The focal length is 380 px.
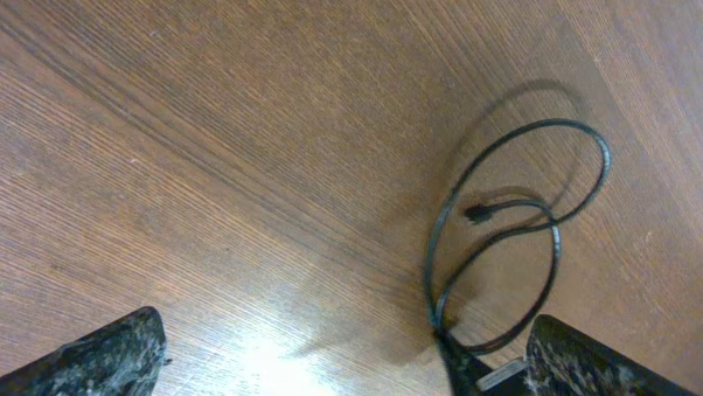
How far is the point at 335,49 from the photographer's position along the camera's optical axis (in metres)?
0.249

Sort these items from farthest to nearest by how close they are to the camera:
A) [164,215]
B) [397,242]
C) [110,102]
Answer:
[397,242], [164,215], [110,102]

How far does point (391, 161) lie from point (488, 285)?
0.170 metres

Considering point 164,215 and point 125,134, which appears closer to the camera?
point 125,134

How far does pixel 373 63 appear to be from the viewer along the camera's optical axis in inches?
10.28

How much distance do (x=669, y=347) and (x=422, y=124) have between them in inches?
21.44

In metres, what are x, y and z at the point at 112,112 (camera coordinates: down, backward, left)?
(-0.048, -0.214, 0.135)

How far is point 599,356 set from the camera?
72 mm

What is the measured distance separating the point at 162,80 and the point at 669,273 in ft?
1.978

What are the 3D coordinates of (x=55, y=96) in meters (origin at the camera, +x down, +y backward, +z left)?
(-0.054, -0.202, 0.159)

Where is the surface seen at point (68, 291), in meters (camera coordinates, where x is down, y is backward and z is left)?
(0.057, -0.232, 0.174)

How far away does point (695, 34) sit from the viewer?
37.0 cm

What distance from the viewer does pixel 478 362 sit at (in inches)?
12.33

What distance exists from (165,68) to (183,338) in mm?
181

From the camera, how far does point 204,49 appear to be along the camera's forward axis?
222mm

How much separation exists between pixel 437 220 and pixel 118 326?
26.9 centimetres

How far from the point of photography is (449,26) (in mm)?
274

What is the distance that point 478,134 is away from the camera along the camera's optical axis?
1.015 feet

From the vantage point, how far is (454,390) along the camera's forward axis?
0.996ft

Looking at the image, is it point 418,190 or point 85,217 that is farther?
point 418,190

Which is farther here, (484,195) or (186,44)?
(484,195)

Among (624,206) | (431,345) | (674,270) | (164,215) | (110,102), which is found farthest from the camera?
(674,270)

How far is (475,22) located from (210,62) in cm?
19.1
